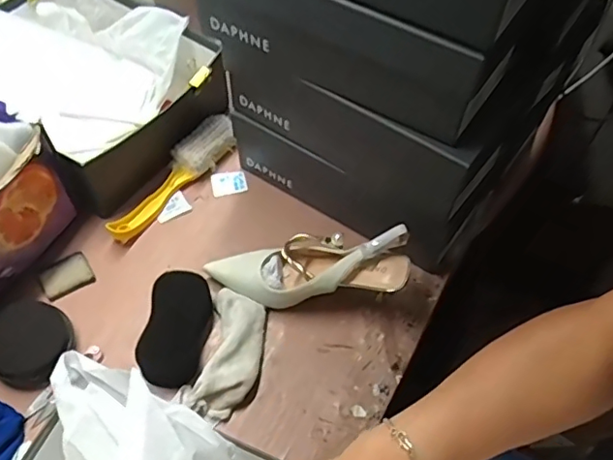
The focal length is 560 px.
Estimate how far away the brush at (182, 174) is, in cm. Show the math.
Opposite edges: (108, 233), (231, 124)
Physical size across the view ≈ 21.3 cm
Size in pixels = √((231 − 108)² + (233 − 124)²) = 164 px
Distance = focal length × physical size ÷ size in pixels = 560 × 21.3 ÷ 164 = 72.7 cm
